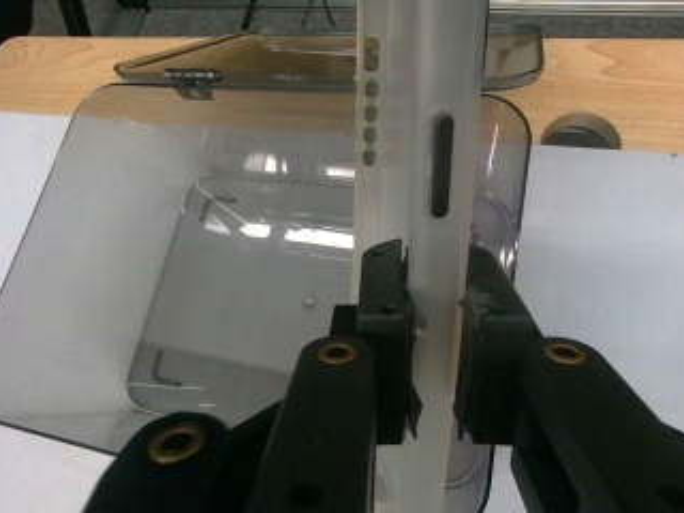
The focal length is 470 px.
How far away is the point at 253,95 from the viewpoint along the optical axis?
245 mm

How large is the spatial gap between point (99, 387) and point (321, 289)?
0.488 ft

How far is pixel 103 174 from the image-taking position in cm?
27.4

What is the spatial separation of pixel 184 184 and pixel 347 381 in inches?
12.16

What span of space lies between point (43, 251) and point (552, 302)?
269 millimetres

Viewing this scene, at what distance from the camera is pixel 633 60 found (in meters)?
0.298

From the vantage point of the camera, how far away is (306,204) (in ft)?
1.022

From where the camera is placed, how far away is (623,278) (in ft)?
0.797

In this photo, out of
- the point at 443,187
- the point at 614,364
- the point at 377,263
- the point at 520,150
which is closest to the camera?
the point at 443,187

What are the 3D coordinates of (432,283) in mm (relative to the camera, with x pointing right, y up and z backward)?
(16, -5, -82)

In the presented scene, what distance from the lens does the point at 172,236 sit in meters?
0.334

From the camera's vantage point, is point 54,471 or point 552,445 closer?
point 552,445

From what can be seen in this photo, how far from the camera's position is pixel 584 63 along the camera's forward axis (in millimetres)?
308

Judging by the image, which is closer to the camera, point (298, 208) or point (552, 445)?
point (552, 445)

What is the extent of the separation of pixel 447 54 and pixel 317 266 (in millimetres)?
231

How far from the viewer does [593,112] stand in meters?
0.295

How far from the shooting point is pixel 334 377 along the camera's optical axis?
2.65 inches

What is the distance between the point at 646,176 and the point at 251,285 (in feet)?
0.815

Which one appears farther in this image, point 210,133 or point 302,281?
point 210,133

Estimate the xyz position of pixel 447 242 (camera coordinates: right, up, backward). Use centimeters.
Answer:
(1.8, 0.2, -7.9)

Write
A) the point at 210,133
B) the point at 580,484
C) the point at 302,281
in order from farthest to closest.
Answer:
the point at 210,133
the point at 302,281
the point at 580,484

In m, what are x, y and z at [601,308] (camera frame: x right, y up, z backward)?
(0.141, -0.029, -0.242)

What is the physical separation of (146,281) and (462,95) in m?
0.300
